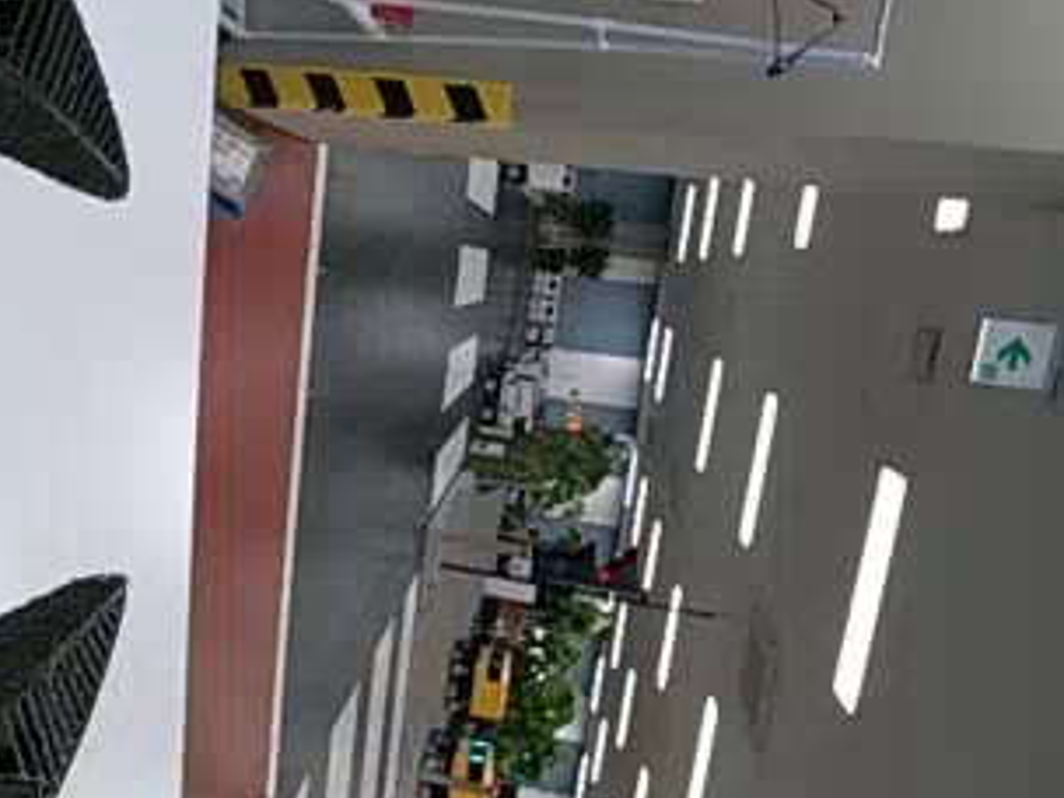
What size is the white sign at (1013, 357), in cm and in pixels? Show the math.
Real size ≈ 22.6 cm
Edges: (1010, 388), (1017, 322)
Size in the image = √((1017 − 1010)² + (388 − 322)²) = 66 px
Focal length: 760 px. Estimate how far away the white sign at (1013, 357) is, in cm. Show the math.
Distance = focal length × real size / size in the image = 760 × 22.6 / 66 = 260.2 cm
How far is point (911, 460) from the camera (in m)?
3.567
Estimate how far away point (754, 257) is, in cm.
748.2
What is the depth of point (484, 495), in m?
9.258
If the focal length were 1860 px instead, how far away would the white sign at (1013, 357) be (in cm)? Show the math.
Distance = focal length × real size / size in the image = 1860 × 22.6 / 66 = 636.9 cm
